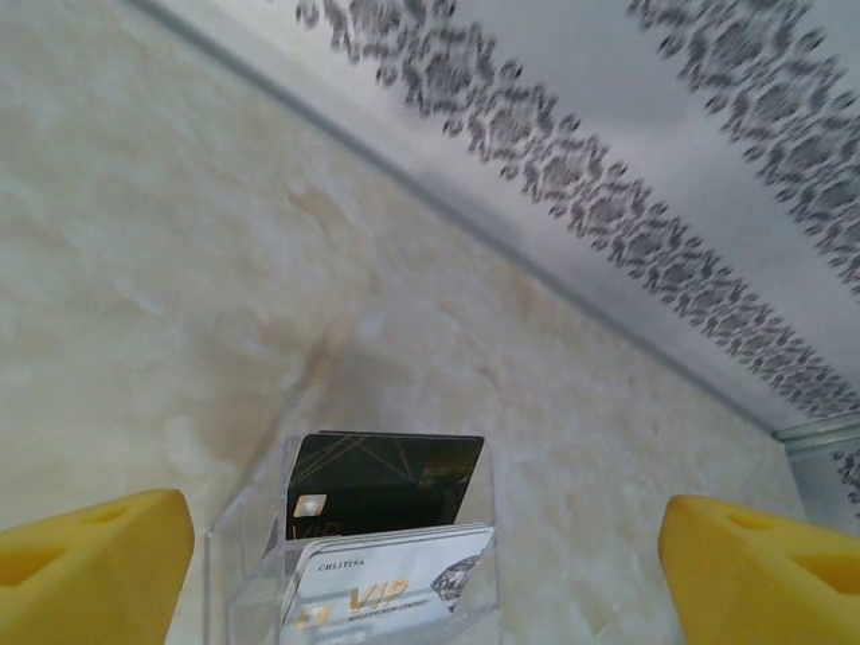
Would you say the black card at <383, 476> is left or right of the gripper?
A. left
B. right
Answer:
A
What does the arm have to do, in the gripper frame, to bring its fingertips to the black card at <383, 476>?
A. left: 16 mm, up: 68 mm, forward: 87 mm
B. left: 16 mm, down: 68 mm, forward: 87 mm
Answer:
B
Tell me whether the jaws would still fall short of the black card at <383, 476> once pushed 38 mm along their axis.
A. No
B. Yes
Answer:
B
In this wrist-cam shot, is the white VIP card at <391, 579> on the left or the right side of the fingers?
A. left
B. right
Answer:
A
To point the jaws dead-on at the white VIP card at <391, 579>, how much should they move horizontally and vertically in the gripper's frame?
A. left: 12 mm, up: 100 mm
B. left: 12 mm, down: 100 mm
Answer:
B
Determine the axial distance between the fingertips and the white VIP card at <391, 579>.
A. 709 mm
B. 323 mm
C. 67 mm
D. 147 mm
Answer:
C
